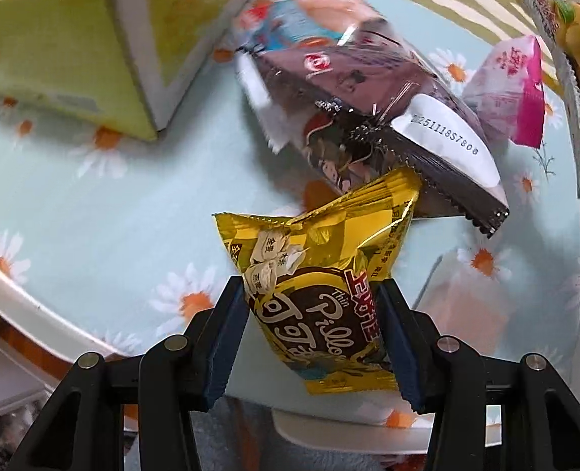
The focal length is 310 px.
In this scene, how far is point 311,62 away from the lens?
11.1 cm

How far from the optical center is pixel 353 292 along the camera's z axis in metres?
0.10

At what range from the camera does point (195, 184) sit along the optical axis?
181mm

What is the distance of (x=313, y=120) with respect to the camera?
0.406 ft

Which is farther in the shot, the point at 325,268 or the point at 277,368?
the point at 277,368

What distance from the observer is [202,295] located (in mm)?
171

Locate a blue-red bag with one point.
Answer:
(300, 14)

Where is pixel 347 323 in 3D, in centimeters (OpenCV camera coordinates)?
(1.9, 3.0, 10.1)

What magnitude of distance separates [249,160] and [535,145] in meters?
0.20

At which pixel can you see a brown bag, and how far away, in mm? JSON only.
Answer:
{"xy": [380, 110], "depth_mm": 103}

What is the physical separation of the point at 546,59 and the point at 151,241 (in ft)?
3.20

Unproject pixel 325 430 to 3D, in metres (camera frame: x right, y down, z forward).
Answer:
(0.018, 0.111, 0.149)

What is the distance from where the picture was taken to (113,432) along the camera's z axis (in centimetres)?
5.8

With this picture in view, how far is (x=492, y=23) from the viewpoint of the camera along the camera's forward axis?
0.52 meters

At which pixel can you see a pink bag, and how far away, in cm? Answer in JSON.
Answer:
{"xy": [511, 90], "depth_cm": 16.5}

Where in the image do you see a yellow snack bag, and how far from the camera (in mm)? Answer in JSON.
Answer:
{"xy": [315, 270], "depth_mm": 97}

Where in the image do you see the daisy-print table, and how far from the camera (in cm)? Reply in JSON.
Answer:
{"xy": [79, 225], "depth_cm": 16.5}

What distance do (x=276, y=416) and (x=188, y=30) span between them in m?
0.22

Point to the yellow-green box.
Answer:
(59,34)

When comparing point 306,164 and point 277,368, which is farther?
point 306,164

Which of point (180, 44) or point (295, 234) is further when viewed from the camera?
point (180, 44)

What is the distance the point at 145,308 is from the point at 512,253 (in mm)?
268

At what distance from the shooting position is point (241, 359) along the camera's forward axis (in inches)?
6.47
